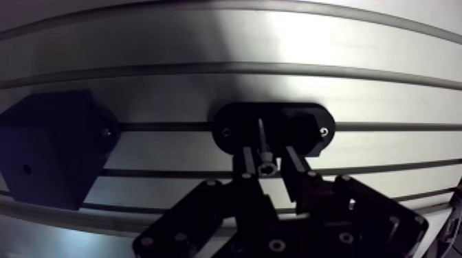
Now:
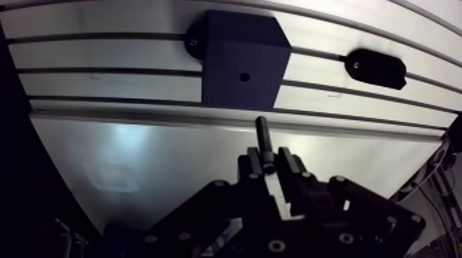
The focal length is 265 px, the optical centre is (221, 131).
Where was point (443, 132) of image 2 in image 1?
[452, 193]
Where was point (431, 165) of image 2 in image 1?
[442, 242]
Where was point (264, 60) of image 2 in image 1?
[30, 146]
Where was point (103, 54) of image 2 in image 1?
out of view
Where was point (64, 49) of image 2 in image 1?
out of view
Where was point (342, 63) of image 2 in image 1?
[211, 134]
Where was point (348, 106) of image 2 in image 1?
hidden
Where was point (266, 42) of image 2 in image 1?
[27, 123]
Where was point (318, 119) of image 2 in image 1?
hidden
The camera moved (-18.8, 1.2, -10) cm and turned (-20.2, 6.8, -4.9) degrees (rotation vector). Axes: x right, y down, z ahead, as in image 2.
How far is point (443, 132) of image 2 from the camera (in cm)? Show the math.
Match in image 1: (452, 193)
Lens distortion: too large to triangulate
Depth by eye ≈ 41.9 cm
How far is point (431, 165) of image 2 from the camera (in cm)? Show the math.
Match in image 1: (442, 242)
Lens distortion: too large to triangulate
Depth by eye ≈ 47.8 cm
